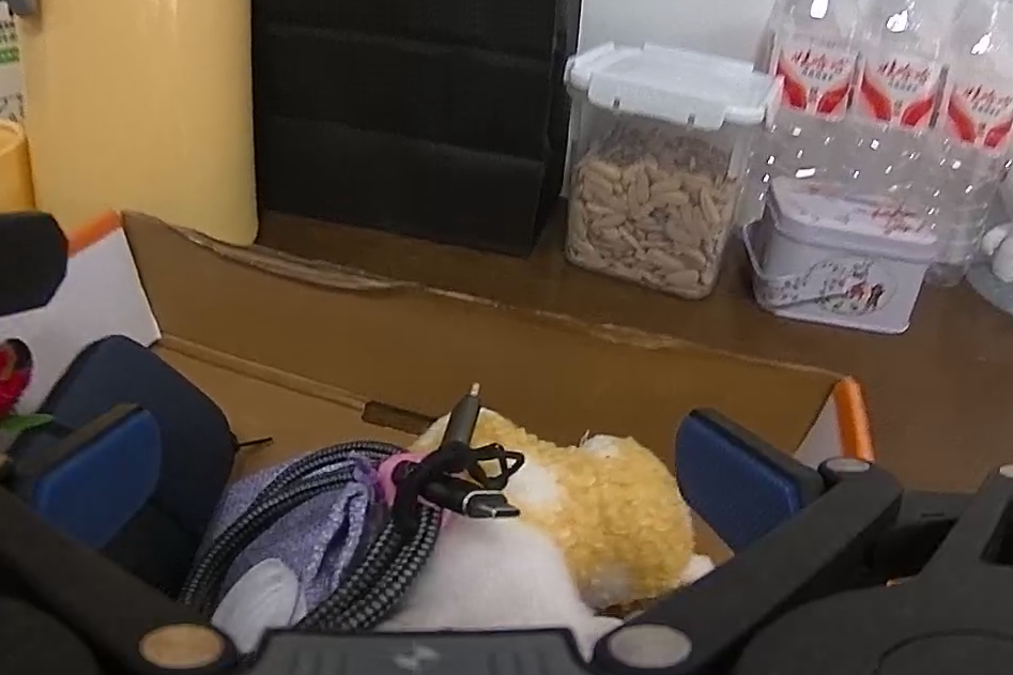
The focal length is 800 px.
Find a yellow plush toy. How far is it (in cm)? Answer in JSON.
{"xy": [605, 499], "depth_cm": 22.7}
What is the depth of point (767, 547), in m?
0.069
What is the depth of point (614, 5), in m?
0.540
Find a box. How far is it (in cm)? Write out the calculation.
Pixel: (664, 122)
Opposite edges: (573, 137), (741, 188)
Size in the image = sqrt((741 - 573)^2 + (188 - 137)^2) = 176 px
True size ≈ 10.2 cm
Depth = focal length * true size / size in the image = 800 * 10.2 / 176 = 46.4 cm
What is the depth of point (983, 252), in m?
0.482
